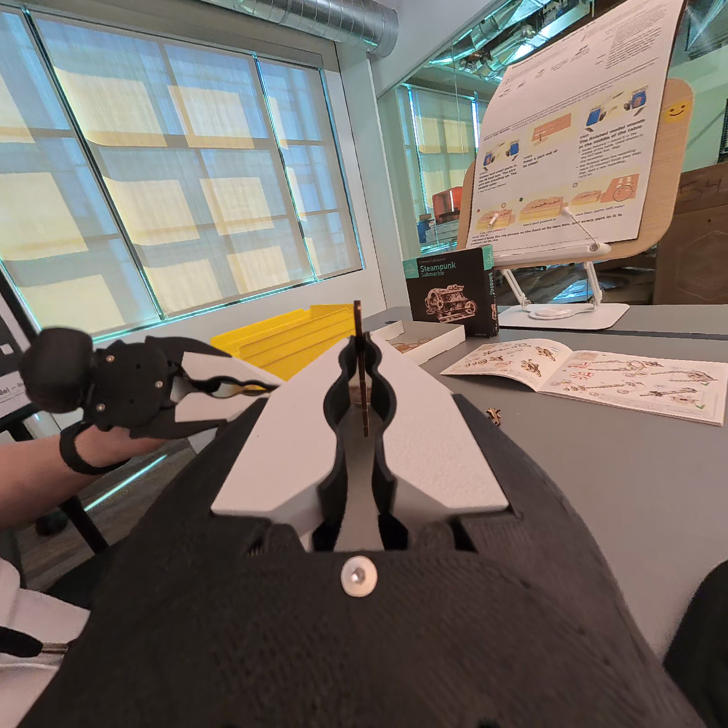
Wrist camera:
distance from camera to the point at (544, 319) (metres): 0.62
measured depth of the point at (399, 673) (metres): 0.04
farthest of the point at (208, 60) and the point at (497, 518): point at (208, 60)
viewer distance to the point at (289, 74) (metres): 3.00
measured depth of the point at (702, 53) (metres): 4.03
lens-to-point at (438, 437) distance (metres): 0.08
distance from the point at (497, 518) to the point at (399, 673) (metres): 0.03
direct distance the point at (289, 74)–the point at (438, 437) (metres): 4.15
